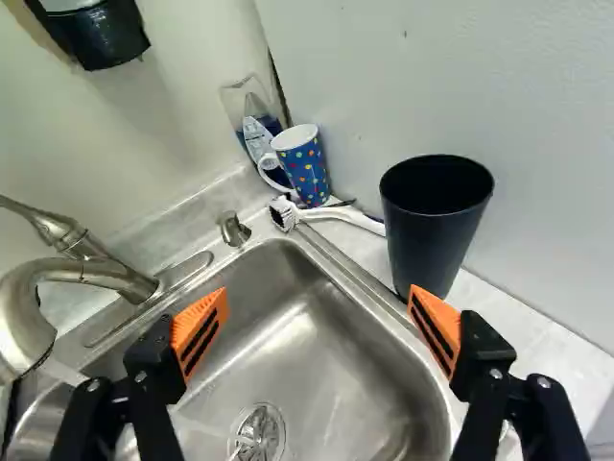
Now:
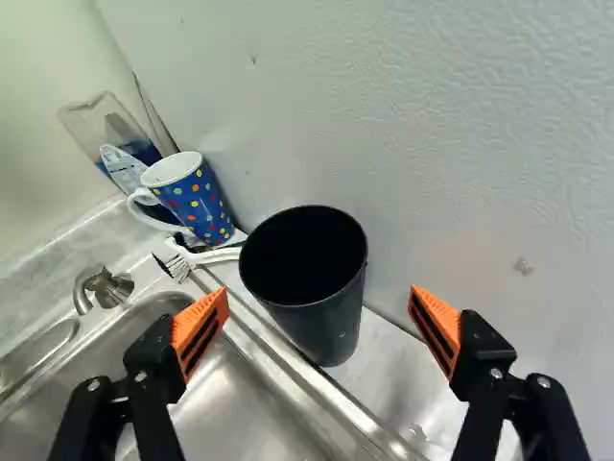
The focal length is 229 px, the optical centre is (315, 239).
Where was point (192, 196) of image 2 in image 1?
[307, 160]
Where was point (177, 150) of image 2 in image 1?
[290, 124]
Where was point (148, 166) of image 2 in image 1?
[274, 136]
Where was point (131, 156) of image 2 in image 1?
[264, 127]
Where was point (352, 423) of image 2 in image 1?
hidden
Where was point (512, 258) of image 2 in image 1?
out of view
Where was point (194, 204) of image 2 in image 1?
[308, 166]
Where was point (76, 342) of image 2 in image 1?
[209, 269]
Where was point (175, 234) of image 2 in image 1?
[285, 194]
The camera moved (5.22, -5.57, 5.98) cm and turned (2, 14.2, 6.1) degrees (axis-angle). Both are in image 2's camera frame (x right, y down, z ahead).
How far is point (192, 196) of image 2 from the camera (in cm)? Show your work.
Same point in image 1: (307, 160)
Lens distortion: small
Without the rotation = (307, 160) rotated by (-2, -14.2, -6.1) degrees = (241, 170)
Shift in x = 241 - 192 = 49 px
Pixels from centre = 241 - 315 = -74 px
Depth = (focal length * move right - pixels from centre * move ahead) / shift = (229 * 5.22 - (-74) * 5.98) / 49 = (1195.38 - (-442.52)) / 49 = 1637.9 / 49 = 33.4 cm
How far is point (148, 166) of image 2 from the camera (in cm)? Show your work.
Same point in image 1: (274, 136)
Lens distortion: small
Without the rotation = (274, 136) rotated by (-2, -14.2, -6.1) degrees = (201, 146)
Shift in x = 201 - 148 = 53 px
Pixels from centre = 201 - 315 = -114 px
Depth = (focal length * move right - pixels from centre * move ahead) / shift = (229 * 5.22 - (-114) * 5.98) / 53 = (1195.38 - (-681.72)) / 53 = 1877.1 / 53 = 35.4 cm
